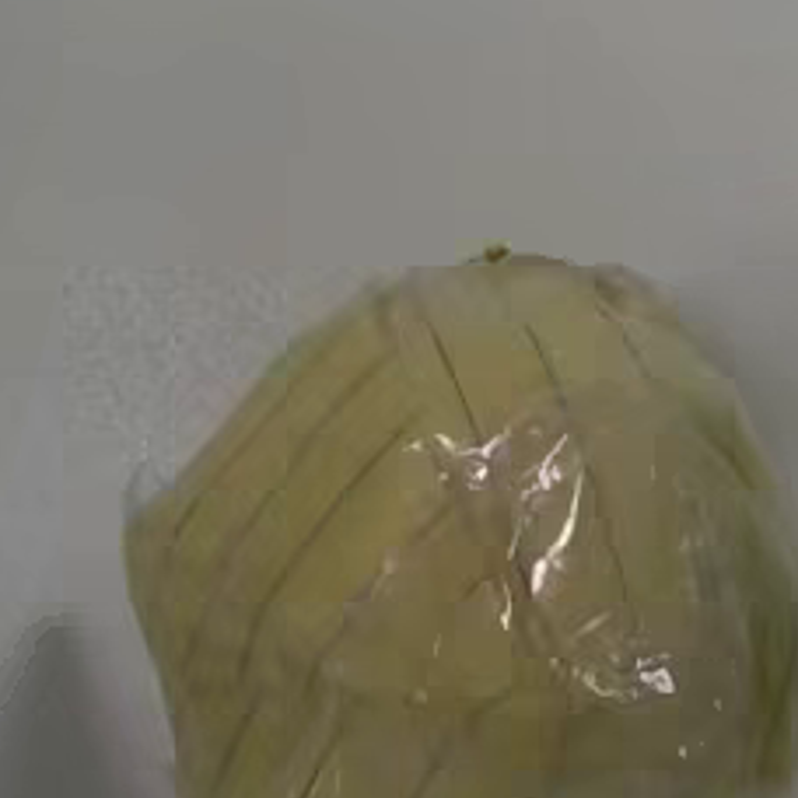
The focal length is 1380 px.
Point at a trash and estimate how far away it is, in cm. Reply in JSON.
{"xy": [488, 617], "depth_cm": 10.7}
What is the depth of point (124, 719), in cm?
16.2
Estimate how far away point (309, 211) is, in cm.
17.5
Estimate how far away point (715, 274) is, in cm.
17.6
